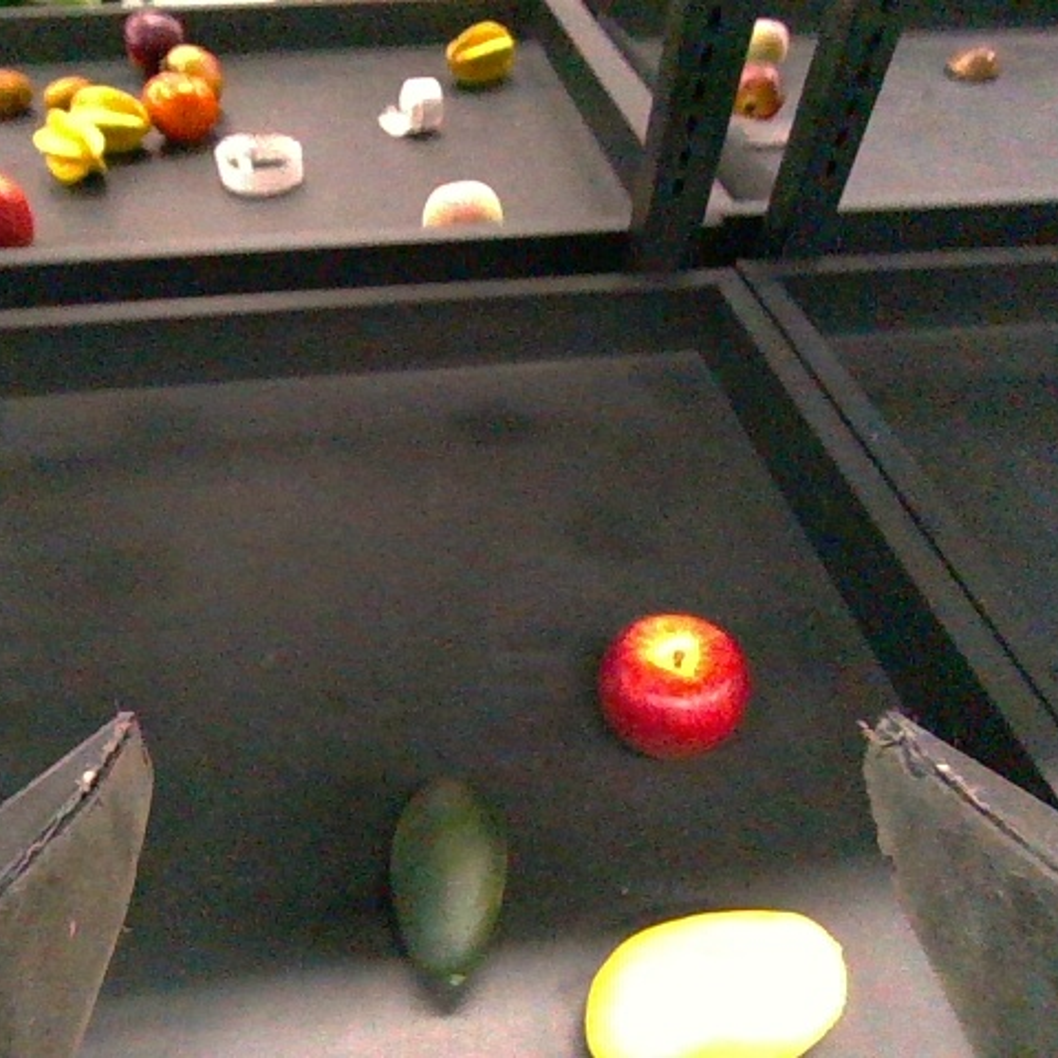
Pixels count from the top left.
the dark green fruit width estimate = 5.6 centimetres
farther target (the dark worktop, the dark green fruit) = the dark worktop
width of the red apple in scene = 8.2 centimetres
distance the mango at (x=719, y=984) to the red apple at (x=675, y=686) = 14.7 centimetres
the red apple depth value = 47.1 centimetres
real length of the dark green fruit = 9.5 centimetres
